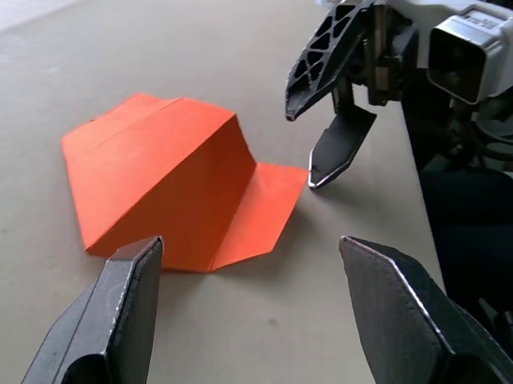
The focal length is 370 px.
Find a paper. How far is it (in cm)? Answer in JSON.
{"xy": [160, 168], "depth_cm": 17.6}
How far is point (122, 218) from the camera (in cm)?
16.0
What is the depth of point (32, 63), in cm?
24.4
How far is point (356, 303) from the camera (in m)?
0.092
